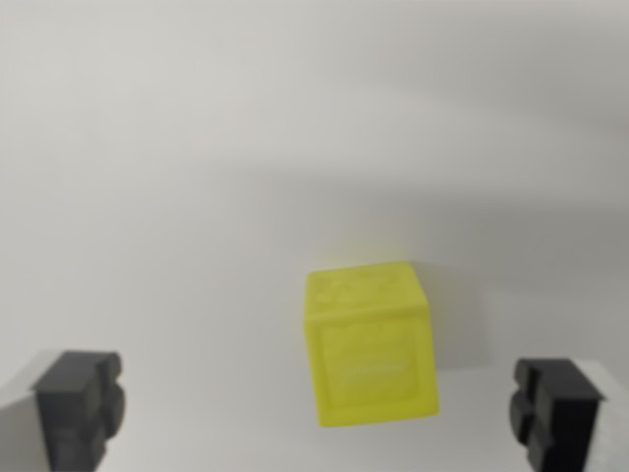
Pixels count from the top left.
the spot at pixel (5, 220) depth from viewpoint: 25.3 cm
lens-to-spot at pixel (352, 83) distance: 23.3 cm
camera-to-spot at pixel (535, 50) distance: 22.8 cm
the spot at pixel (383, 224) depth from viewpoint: 25.1 cm
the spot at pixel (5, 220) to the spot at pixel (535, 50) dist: 26.9 cm
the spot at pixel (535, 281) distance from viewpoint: 25.8 cm
